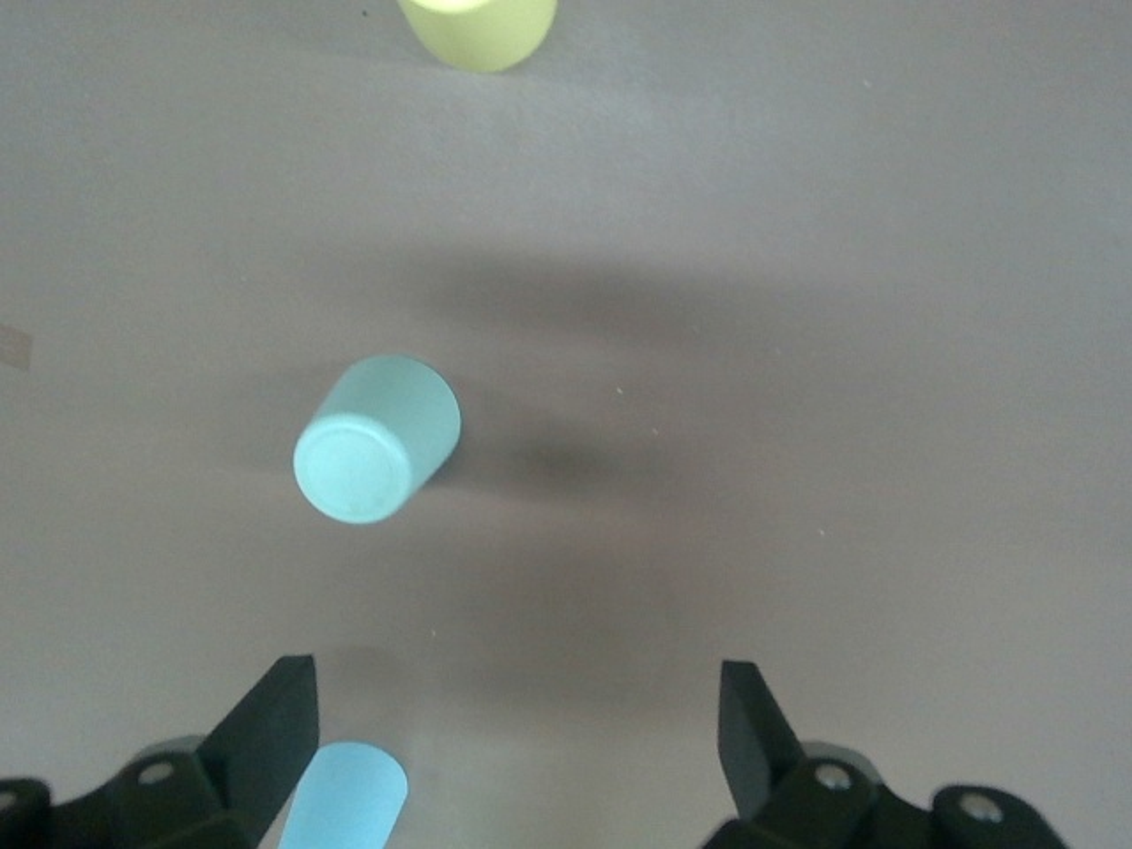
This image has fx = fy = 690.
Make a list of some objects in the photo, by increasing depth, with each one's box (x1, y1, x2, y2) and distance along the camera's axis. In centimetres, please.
- light blue cup: [294, 356, 462, 524]; 32.0 cm
- light blue cup: [279, 741, 409, 849]; 45.0 cm

